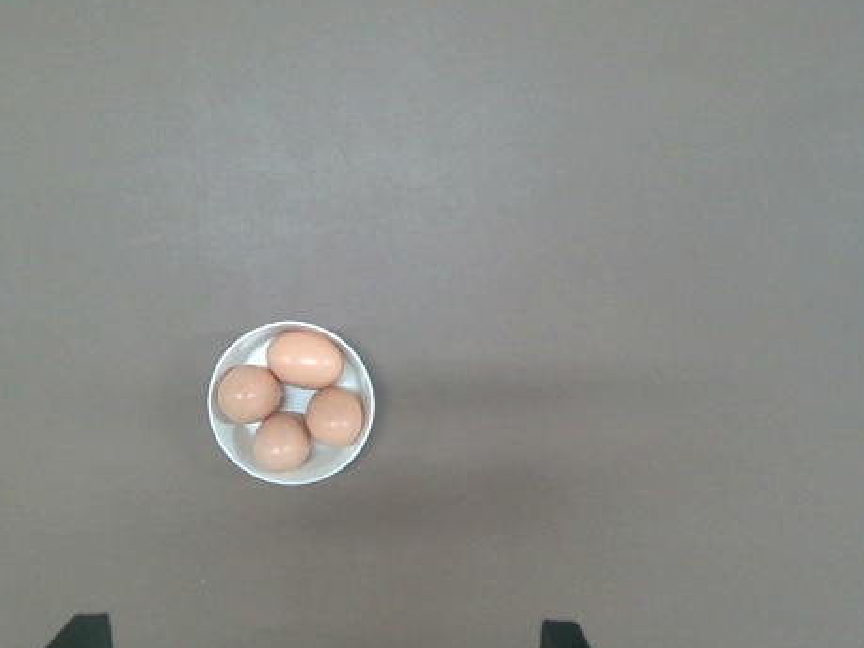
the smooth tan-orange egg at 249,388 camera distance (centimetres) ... 51.9
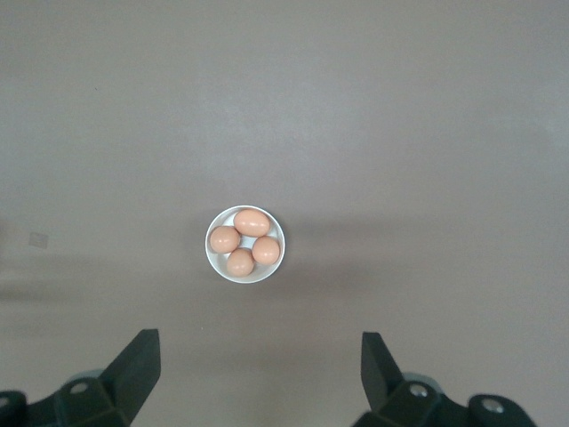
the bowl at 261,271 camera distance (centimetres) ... 53.5
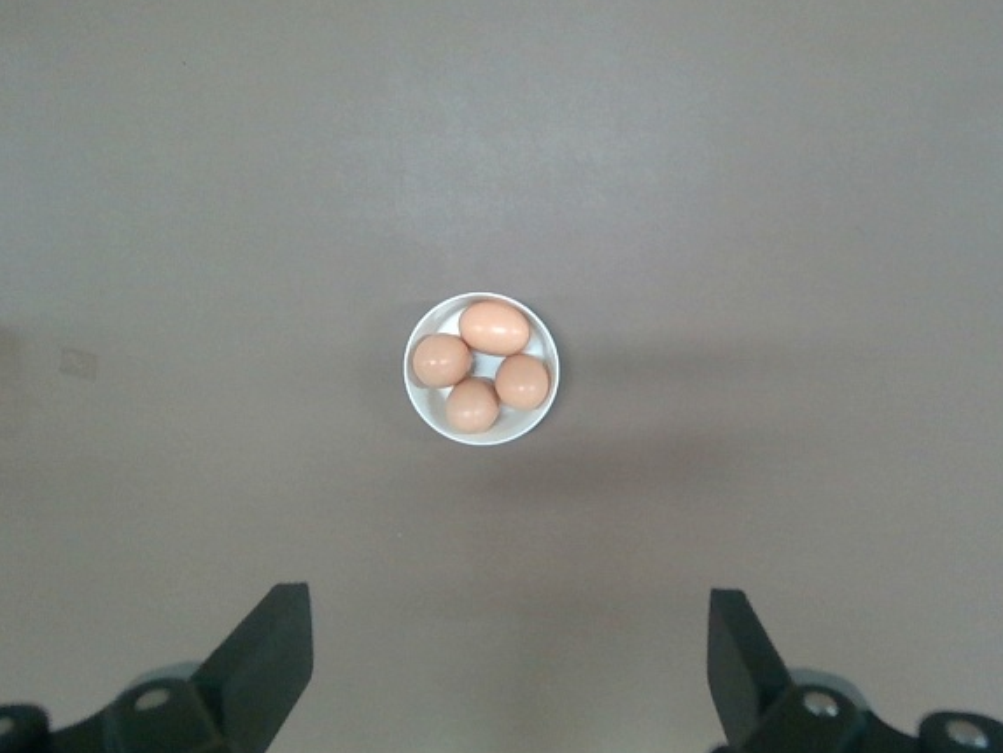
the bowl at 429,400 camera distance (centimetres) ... 53.8
